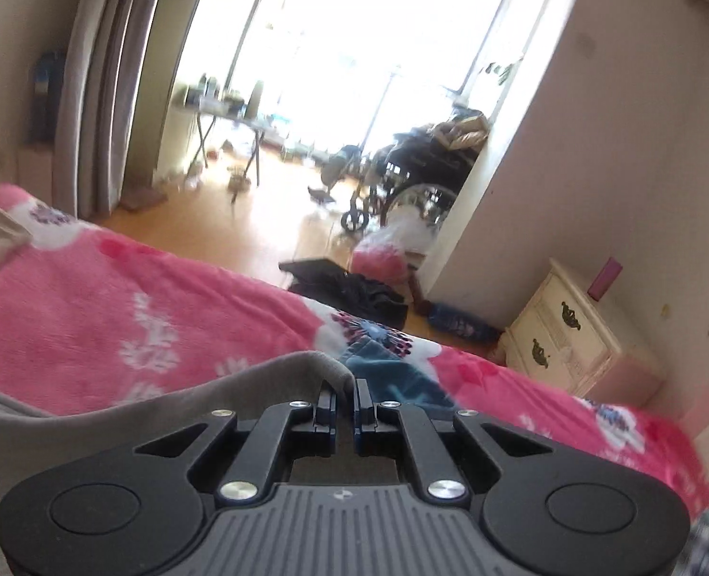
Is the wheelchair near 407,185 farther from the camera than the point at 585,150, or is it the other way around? The wheelchair near 407,185
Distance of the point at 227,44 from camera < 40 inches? No
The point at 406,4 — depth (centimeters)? 225.0 centimeters
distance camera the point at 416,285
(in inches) 68.3 inches
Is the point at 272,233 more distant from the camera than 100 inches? No
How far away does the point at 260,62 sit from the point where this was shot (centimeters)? 216.8 centimeters
